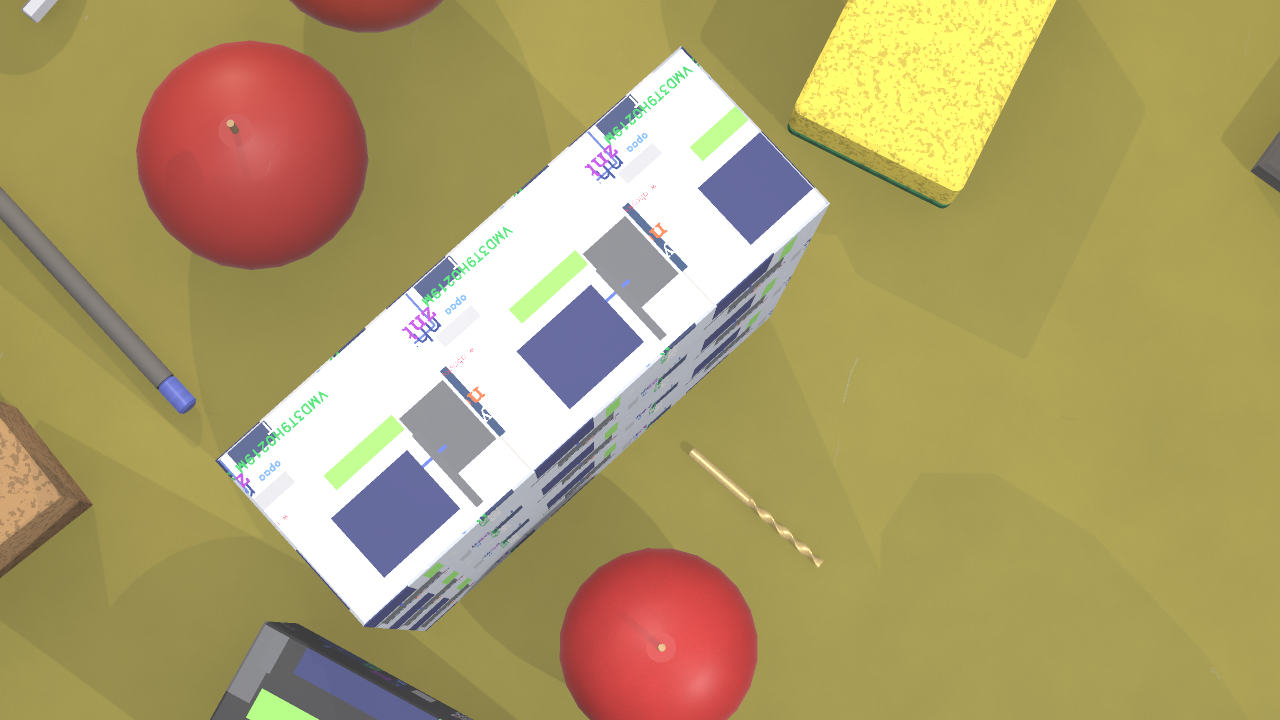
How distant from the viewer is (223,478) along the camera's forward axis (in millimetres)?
784

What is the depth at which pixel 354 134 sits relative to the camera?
749 millimetres

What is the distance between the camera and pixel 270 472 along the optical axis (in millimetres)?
576

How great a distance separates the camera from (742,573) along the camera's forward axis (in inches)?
30.84

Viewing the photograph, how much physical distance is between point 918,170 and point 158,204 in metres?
0.271

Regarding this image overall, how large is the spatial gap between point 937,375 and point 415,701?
9.14 inches

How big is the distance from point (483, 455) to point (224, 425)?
0.237 metres

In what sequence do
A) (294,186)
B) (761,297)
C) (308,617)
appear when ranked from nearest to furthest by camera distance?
(761,297)
(294,186)
(308,617)

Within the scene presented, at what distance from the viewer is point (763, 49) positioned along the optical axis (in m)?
0.810

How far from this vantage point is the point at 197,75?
2.409ft

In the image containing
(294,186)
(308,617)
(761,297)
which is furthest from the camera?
(308,617)

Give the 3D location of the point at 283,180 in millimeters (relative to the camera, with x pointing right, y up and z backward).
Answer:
(-122, 62, -728)

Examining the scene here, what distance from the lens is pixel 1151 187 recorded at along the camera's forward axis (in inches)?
31.73

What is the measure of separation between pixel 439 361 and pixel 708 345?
12.5cm

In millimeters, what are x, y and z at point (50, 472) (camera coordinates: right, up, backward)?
(-208, -40, -749)

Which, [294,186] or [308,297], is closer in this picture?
[294,186]

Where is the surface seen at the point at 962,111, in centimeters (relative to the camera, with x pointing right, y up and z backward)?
(11.7, 9.1, -77.3)

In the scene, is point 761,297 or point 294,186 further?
point 294,186

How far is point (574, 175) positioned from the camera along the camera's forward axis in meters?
0.588

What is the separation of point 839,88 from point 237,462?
0.974 ft

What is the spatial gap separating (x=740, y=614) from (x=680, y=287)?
184 mm

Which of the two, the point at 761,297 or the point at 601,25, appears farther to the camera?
the point at 601,25

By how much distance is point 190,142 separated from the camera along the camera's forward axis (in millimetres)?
726
